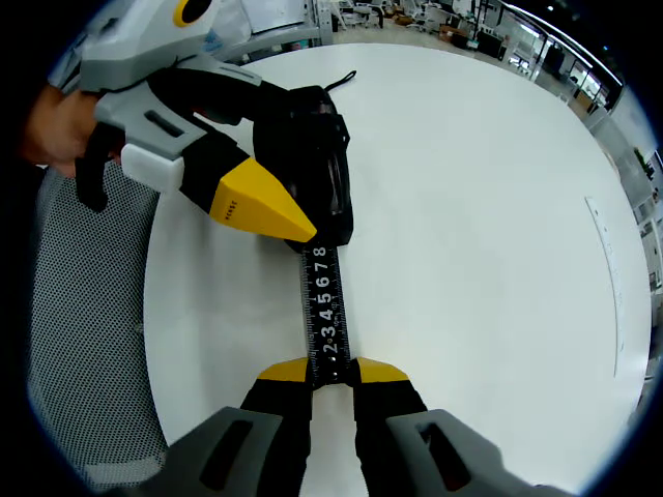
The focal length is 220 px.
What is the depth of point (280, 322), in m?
0.136
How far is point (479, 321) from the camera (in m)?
0.126
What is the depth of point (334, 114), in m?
0.087
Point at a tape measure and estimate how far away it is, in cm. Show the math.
Location: (323, 305)
Edges: (304, 319), (344, 314)
Apparent span = sqrt((344 - 304)**2 + (319 - 314)**2) = 40 px
Actual span ~ 2.3 cm
Depth = focal length * actual span / apparent span = 220 * 2.3 / 40 = 12.6 cm
